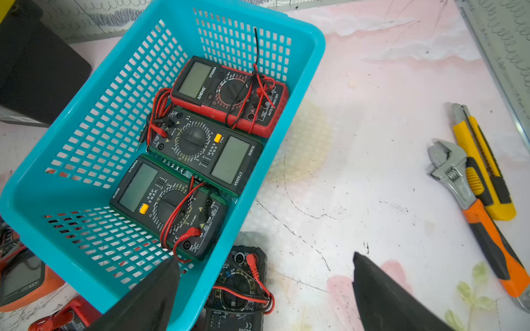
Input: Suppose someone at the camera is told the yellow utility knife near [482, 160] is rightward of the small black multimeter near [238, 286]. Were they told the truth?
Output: yes
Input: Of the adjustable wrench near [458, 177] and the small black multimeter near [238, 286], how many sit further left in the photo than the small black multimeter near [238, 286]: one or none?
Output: none
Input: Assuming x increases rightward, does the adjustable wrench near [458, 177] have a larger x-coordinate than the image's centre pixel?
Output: yes
